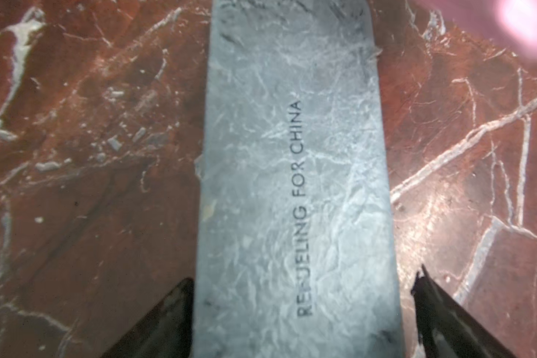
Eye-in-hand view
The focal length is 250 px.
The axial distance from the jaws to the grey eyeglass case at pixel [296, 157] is 0.014 m.
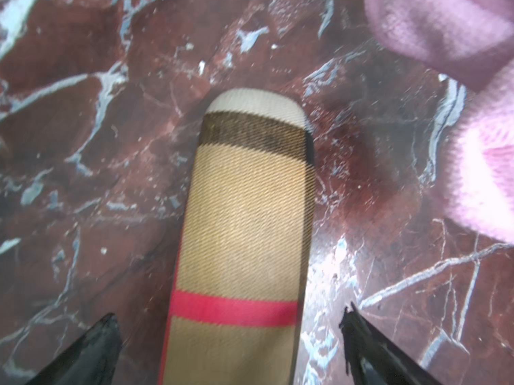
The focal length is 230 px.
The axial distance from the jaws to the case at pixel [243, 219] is 0.019 m.
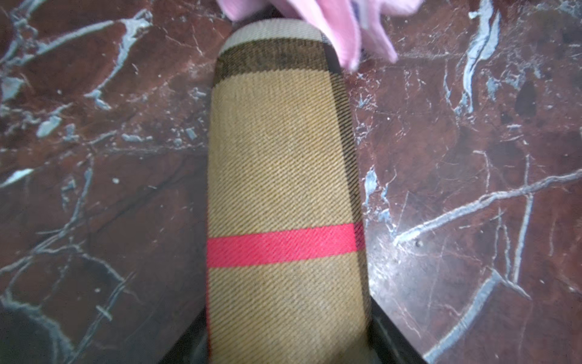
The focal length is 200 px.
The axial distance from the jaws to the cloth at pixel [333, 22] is 0.069 m.
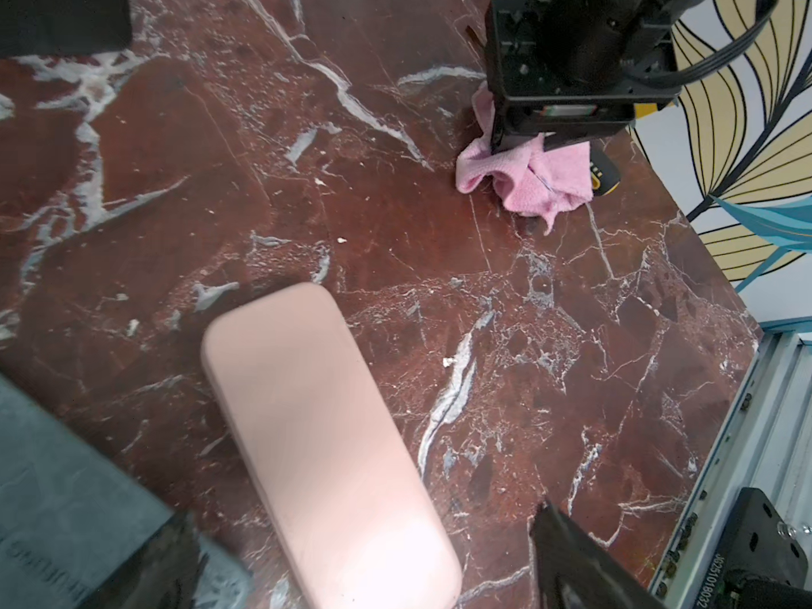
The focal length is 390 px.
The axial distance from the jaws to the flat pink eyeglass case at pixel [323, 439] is 0.073 m.
